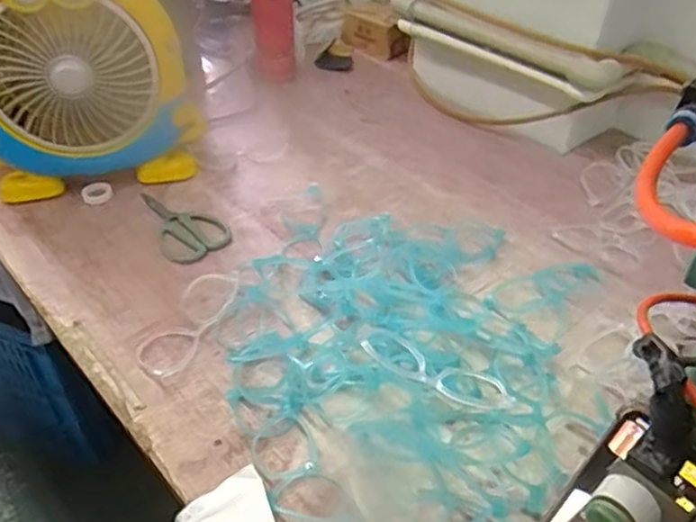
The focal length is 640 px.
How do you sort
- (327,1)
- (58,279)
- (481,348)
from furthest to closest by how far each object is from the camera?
(327,1) > (58,279) > (481,348)

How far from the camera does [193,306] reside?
0.672 metres

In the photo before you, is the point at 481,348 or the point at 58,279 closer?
the point at 481,348

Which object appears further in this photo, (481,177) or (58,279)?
(481,177)

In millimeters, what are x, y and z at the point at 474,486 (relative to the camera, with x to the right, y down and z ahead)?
(103, 185, 522)

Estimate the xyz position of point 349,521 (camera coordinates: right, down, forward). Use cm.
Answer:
(0.2, 20.1, 49.3)

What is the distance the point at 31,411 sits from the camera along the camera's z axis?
1.273m

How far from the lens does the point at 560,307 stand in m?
0.661

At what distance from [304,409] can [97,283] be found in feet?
0.954

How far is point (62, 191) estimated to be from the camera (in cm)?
81.4

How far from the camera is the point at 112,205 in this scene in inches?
31.99

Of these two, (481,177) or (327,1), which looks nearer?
(481,177)

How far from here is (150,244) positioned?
2.506 ft

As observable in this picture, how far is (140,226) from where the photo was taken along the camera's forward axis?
30.99 inches

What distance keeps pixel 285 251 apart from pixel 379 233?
0.362ft

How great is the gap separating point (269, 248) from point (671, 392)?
563 mm

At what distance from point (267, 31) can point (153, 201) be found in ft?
1.186

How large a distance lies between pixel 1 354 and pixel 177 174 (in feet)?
2.031

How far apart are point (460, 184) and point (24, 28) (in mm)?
571

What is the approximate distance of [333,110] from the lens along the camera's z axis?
1004 mm

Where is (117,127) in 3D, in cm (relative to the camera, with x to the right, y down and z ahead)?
(-28.5, -16.6, 80.1)

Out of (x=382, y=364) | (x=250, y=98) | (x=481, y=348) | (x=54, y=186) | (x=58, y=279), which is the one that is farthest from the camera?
(x=250, y=98)

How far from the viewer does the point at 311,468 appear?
0.529m
